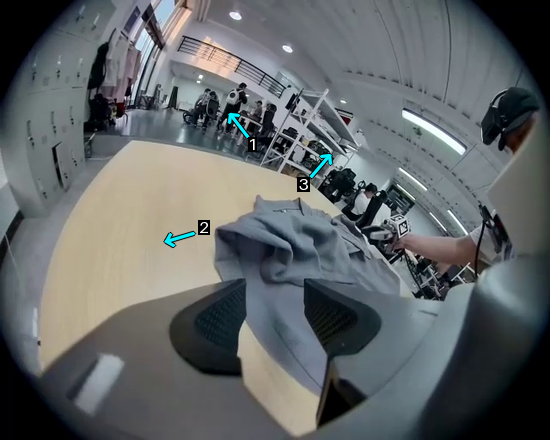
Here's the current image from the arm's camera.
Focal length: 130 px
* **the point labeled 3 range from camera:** 2.91 m
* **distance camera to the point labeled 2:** 0.15 m
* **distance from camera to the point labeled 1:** 3.39 m
